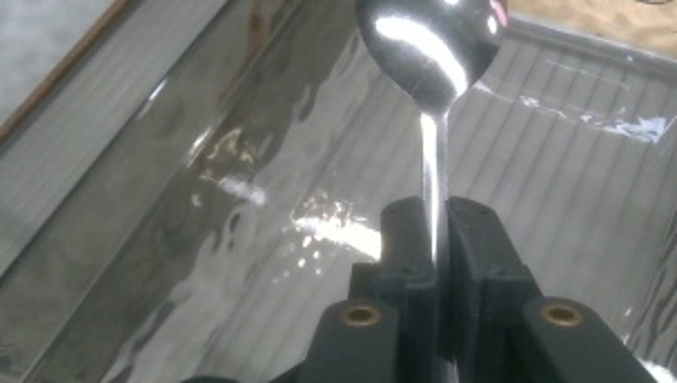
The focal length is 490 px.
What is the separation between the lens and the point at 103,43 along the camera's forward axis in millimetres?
307

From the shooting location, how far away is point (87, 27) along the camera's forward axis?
0.301 meters

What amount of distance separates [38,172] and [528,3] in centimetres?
26.9

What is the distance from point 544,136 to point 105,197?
178 millimetres

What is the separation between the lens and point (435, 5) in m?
0.092

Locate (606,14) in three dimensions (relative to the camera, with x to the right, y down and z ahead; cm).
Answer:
(12.5, -8.3, 21.5)

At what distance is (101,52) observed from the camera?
30.4 centimetres

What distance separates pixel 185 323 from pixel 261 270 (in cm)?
3.8

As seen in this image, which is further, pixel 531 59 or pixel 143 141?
pixel 531 59

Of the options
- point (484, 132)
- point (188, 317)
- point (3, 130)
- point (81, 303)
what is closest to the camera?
point (81, 303)

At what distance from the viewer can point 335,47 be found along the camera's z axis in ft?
0.737

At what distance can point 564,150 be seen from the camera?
0.678 feet

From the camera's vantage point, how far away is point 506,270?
7.5cm

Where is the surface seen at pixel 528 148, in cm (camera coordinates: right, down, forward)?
(8.6, -2.0, 21.1)

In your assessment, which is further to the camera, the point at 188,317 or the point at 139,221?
the point at 188,317

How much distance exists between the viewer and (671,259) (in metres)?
0.172

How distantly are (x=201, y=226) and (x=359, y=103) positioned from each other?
103 mm
